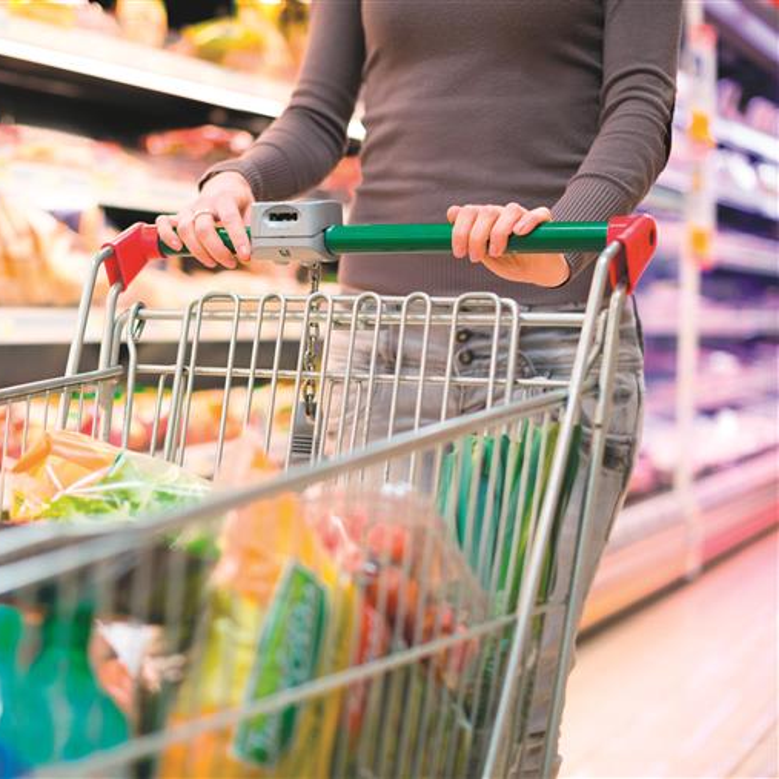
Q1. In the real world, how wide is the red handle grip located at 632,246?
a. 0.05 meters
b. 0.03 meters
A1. a.

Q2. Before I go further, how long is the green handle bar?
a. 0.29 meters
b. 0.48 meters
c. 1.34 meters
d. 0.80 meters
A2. b.

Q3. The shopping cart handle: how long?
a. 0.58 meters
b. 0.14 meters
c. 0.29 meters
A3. a.

